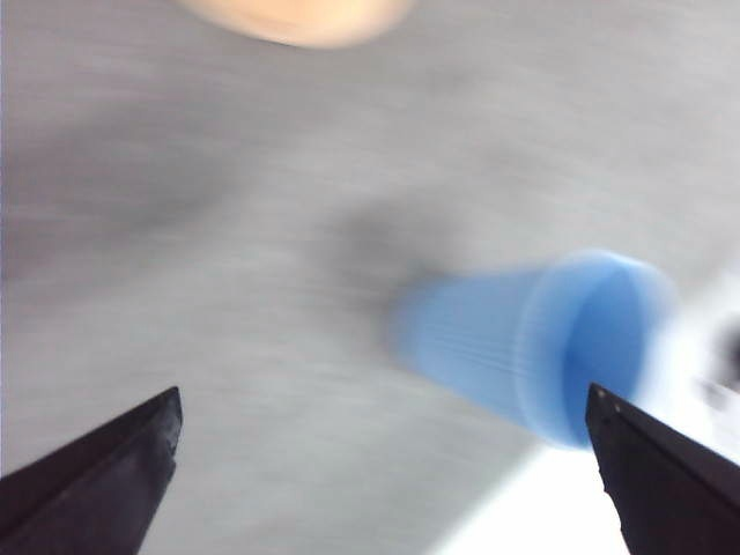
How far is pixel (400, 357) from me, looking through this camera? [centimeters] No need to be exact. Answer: About 29 cm.
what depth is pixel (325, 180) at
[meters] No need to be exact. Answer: About 0.27 m.
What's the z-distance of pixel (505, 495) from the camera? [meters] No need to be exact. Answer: About 0.34 m.
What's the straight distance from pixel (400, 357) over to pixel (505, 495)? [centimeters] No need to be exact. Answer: About 12 cm.
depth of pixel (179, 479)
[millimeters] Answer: About 109 mm.
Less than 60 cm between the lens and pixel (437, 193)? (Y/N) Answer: Y.
